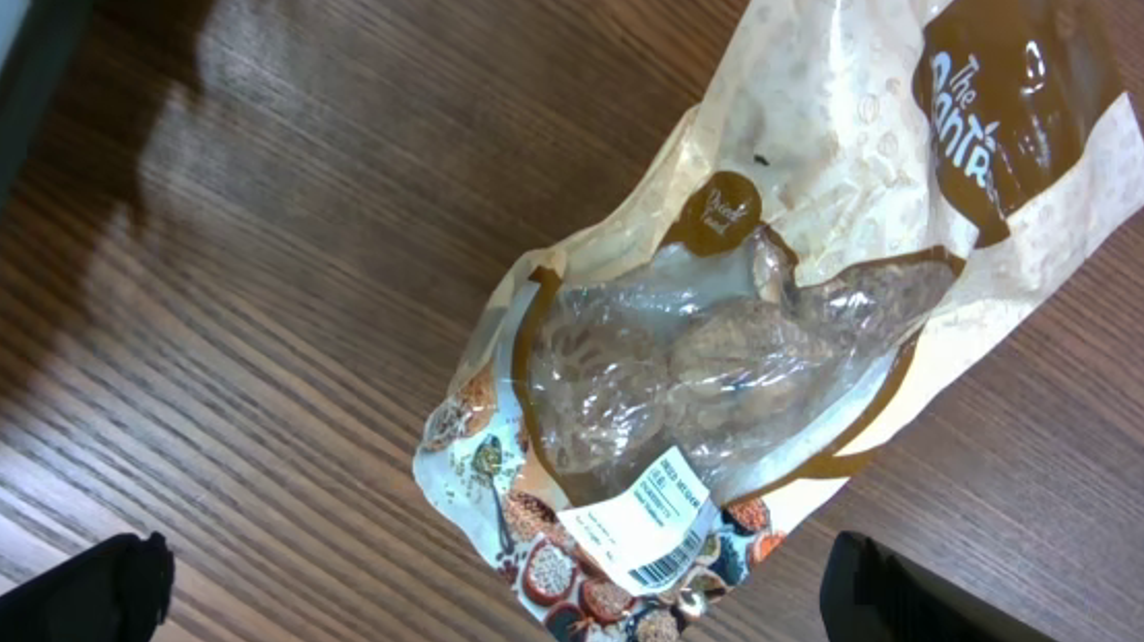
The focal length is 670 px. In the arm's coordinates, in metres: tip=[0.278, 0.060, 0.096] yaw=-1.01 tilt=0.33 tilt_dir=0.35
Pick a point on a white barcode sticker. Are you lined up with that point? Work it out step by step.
White barcode sticker: pixel (643, 529)
Where the gripper would land: (468, 425)
Offset right in the picture: about 0.049 m
Offset up in the picture: about -0.032 m
Picture right, in the arm's axes = (cos(yaw), sin(yaw)) = (cos(-1.01), sin(-1.01)) = (0.532, -0.847)
Picture up, in the arm's axes = (-sin(yaw), cos(yaw)) = (0.847, 0.532)
Move = offset right * picture right + offset up * picture up = 0.049 * (0.532, -0.847) + (-0.032) * (0.847, 0.532) = (-0.001, -0.059) m
New position = tip + move = (0.278, 0.060) + (-0.001, -0.059) = (0.277, 0.001) m
Length of the move = sqrt((-0.001)^2 + (-0.059)^2) = 0.059 m
Lined up (within 0.02 m)? 0.059 >= 0.02, so no
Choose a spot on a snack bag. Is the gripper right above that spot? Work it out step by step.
Snack bag: pixel (899, 170)
Where the gripper would land: (468, 425)
Offset right in the picture: about 0.101 m
Offset up in the picture: about 0.064 m
Picture right, in the arm's axes = (cos(yaw), sin(yaw)) = (cos(-1.01), sin(-1.01)) = (0.532, -0.847)
Picture up, in the arm's axes = (-sin(yaw), cos(yaw)) = (0.847, 0.532)
Move = offset right * picture right + offset up * picture up = 0.101 * (0.532, -0.847) + 0.064 * (0.847, 0.532) = (0.108, -0.051) m
New position = tip + move = (0.278, 0.060) + (0.108, -0.051) = (0.386, 0.009) m
Length of the move = sqrt(0.108^2 + (-0.051)^2) = 0.119 m
Lined up (within 0.02 m)? 0.119 >= 0.02, so no
